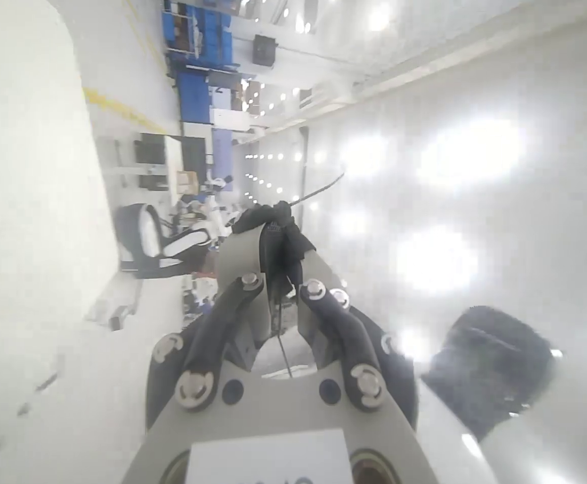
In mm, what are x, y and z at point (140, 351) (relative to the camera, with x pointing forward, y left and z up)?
(2607, 1758, -1243)

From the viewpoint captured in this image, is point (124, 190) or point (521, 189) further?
point (521, 189)

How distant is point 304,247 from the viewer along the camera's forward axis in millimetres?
115

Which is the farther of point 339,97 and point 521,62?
point 339,97

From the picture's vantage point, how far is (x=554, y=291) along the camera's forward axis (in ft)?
9.823

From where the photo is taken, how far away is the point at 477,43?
328.3 cm

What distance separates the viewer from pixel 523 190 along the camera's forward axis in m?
3.235

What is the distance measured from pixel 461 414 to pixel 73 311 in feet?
2.544

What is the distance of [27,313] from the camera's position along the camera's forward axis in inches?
13.32

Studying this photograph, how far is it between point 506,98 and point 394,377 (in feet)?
16.446

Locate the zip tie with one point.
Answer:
(319, 191)

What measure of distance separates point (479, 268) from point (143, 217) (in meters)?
4.635

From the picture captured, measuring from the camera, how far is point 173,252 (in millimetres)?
2497

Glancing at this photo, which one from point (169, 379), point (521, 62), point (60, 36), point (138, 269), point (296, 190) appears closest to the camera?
point (169, 379)

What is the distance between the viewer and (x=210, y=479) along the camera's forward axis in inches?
1.84

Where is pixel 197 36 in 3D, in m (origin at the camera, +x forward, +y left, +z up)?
(4.578, 2.068, 4.436)

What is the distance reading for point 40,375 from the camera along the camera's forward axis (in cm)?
36.0

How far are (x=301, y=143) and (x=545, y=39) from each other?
16.763 feet
